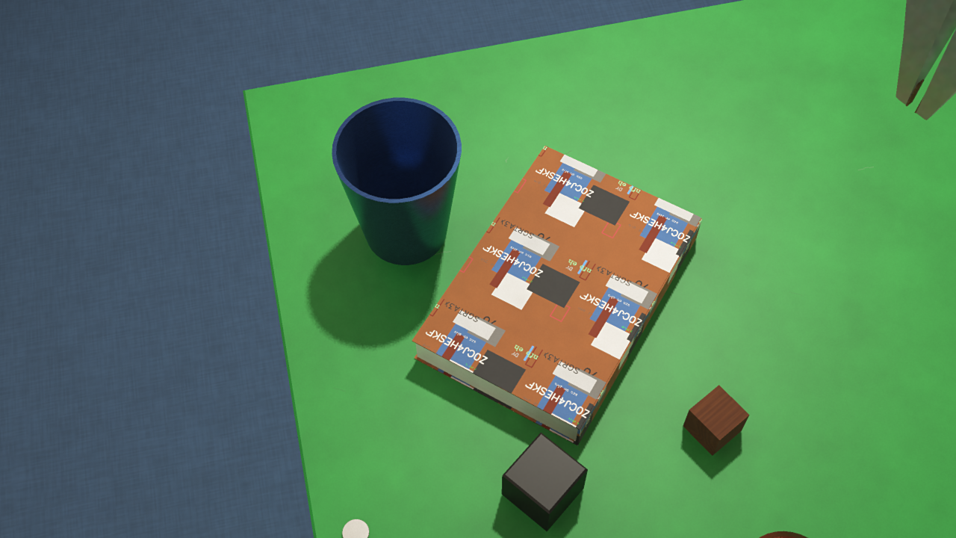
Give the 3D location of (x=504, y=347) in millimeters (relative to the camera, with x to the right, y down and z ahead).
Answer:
(19, 55, 800)

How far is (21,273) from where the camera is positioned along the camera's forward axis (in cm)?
170.9

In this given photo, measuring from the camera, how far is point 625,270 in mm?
830

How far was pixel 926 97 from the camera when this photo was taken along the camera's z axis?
55.2 centimetres

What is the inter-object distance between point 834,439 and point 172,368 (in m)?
1.08

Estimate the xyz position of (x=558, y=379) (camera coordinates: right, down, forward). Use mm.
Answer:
(55, 76, 787)

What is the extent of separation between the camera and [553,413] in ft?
2.54

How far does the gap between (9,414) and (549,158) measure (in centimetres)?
104.9

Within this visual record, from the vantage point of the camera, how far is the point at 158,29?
1.95m

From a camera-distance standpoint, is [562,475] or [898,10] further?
[898,10]

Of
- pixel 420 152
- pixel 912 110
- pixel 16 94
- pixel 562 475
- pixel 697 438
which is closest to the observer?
pixel 562 475

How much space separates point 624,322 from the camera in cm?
80.9

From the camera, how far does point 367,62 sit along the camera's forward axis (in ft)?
6.27

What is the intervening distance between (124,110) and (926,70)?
154.4 cm

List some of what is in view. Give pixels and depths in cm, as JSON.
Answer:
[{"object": "cube", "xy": [715, 420], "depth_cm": 77.1}, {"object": "cup", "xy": [399, 167], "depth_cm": 86.8}]

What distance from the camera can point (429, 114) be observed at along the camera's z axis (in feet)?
2.67

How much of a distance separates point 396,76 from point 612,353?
319 millimetres

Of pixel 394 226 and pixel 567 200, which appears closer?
pixel 394 226
